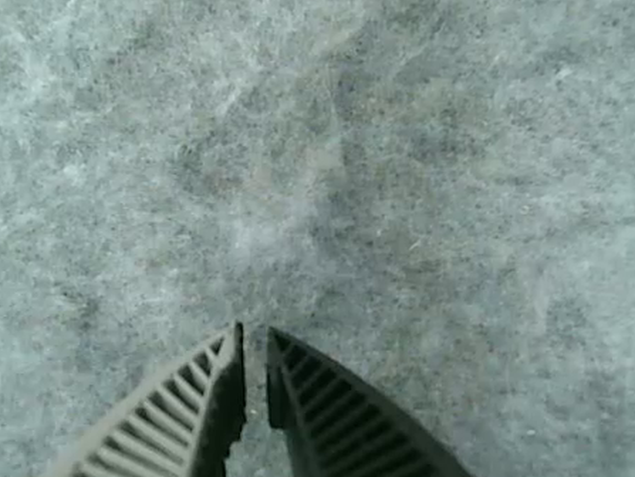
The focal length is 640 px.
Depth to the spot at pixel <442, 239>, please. 5.7 in
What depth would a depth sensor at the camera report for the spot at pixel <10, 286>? 5.6 in
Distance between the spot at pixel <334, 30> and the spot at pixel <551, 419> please 4.1 in
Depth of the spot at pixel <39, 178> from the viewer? 5.9 in
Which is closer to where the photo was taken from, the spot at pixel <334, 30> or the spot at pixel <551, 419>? the spot at pixel <551, 419>
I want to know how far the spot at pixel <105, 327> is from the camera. 5.5 in
